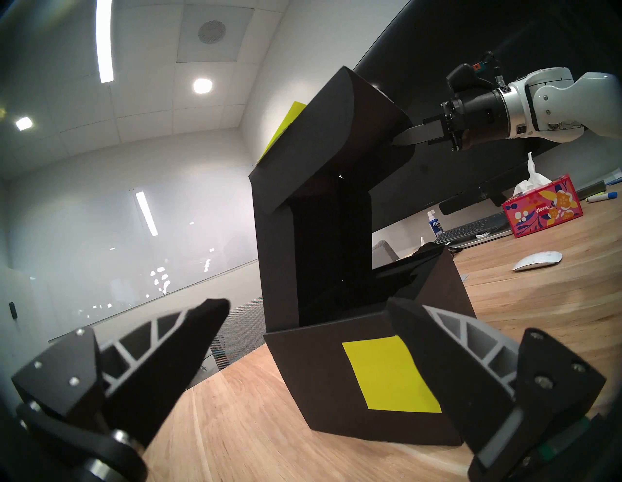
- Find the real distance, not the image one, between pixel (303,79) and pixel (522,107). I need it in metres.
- Roughly 2.05m in a straight line.
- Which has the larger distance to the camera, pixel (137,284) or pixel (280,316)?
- Pixel (137,284) is the more distant one.
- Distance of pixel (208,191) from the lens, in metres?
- Somewhere near 2.72m.
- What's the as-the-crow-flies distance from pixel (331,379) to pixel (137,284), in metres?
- They're about 2.57m apart.
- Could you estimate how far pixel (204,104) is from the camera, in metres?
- It's about 2.48m away.
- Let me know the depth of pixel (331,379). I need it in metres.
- Roughly 0.24m.
